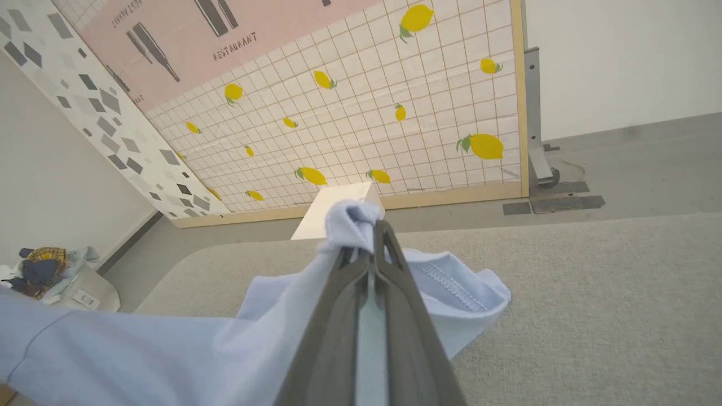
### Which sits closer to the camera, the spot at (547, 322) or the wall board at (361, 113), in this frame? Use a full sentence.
From the camera's viewpoint, the closer of the spot at (547, 322) and the wall board at (361, 113) is the spot at (547, 322).

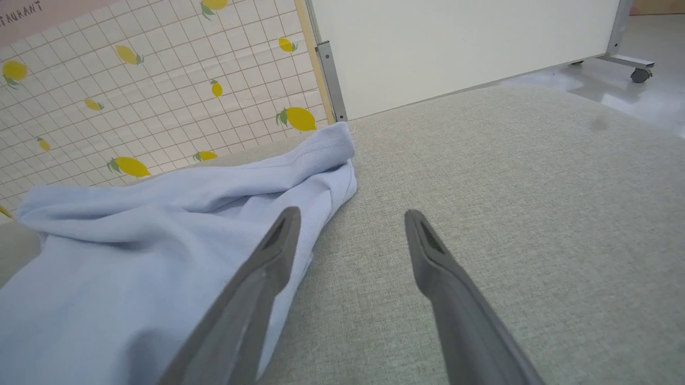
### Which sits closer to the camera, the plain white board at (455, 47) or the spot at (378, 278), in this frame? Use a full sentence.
From the camera's viewpoint, the closer of the plain white board at (455, 47) and the spot at (378, 278) is the spot at (378, 278).

